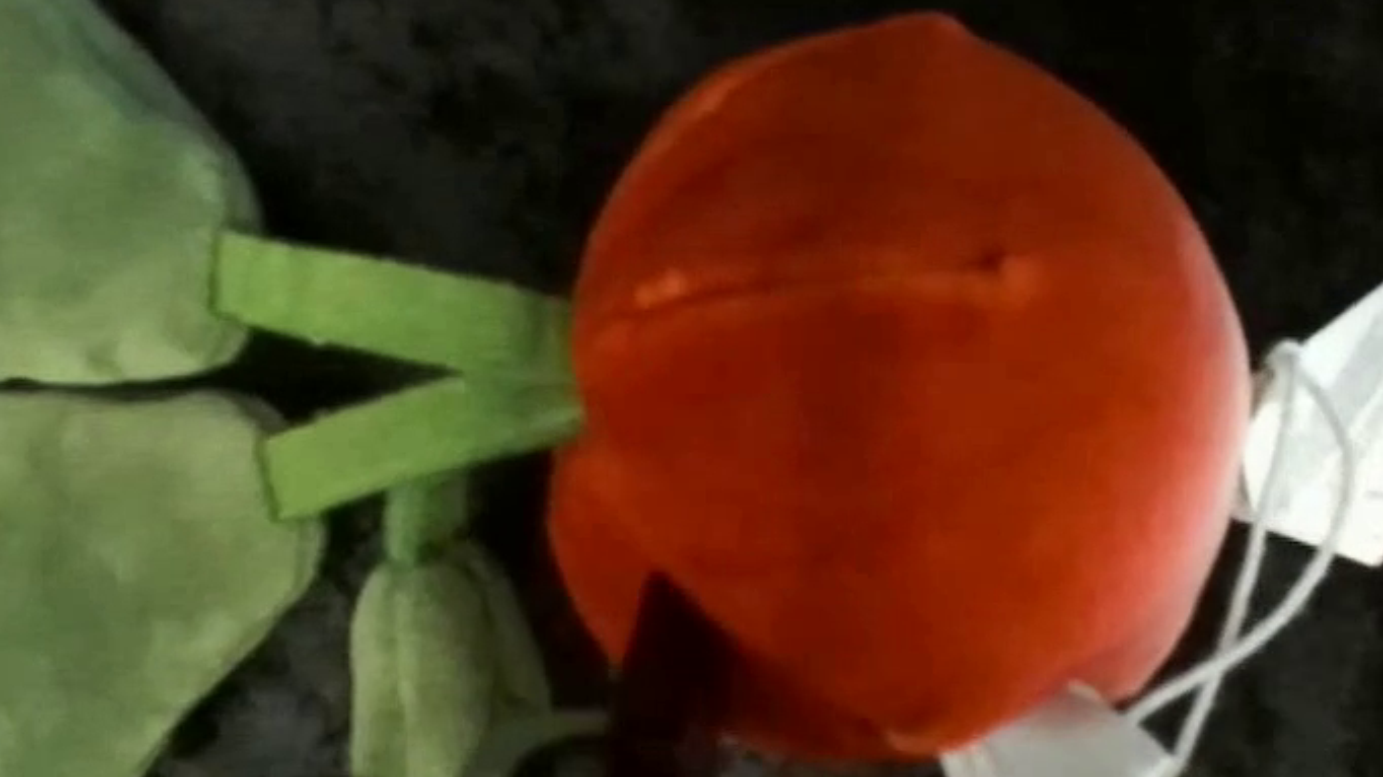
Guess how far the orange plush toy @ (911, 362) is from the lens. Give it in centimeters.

Roughly 13.6 centimeters

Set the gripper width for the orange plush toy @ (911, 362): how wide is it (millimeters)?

Roughly 67 millimeters

